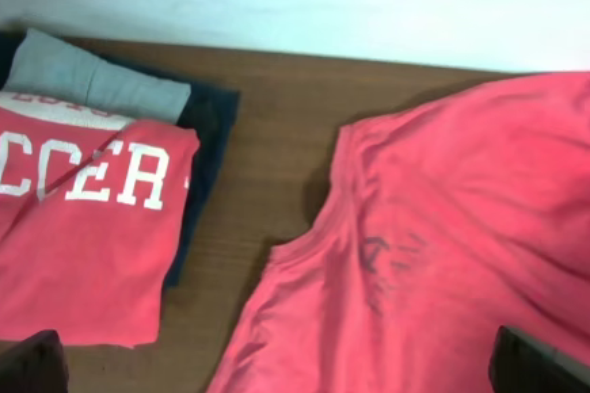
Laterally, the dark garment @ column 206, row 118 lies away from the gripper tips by 7.3 centimeters left.
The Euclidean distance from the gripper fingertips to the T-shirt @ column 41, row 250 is 30.7 centimeters.
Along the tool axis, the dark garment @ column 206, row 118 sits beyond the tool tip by 34.9 centimeters.
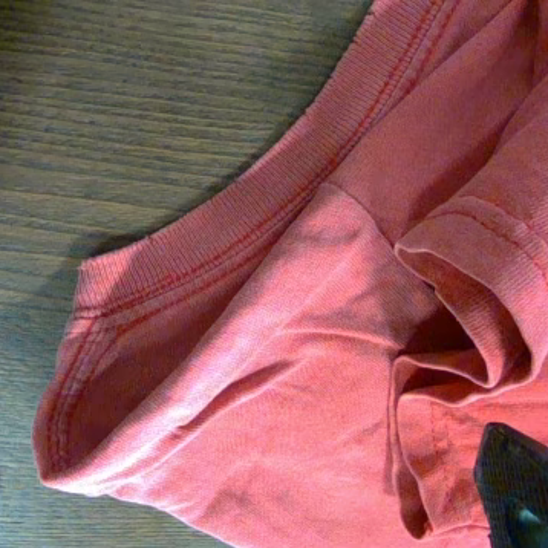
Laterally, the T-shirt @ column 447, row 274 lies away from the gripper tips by 5.7 centimeters right.
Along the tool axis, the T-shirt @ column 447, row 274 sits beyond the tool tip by 5.0 centimeters.
